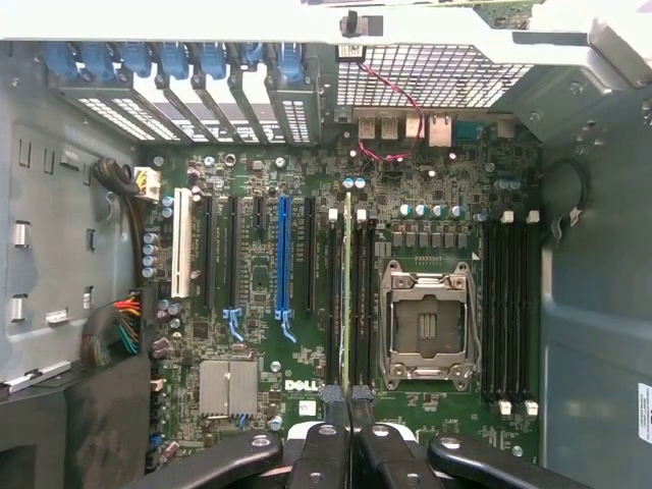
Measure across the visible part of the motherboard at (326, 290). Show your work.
Actual size ≈ 30.4 cm
Edge pixels: (158, 290), (536, 292)
Apparent size = √((536 − 158)² + (292 − 290)²) = 378 px
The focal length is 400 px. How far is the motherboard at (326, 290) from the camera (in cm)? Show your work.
Depth = focal length × actual size ÷ apparent size = 400 × 30.4 ÷ 378 = 32.2 cm
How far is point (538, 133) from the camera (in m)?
0.28
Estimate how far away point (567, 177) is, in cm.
28.7
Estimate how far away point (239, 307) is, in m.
0.32
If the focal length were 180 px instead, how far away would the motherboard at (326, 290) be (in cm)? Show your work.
Depth = focal length × actual size ÷ apparent size = 180 × 30.4 ÷ 378 = 14.5 cm
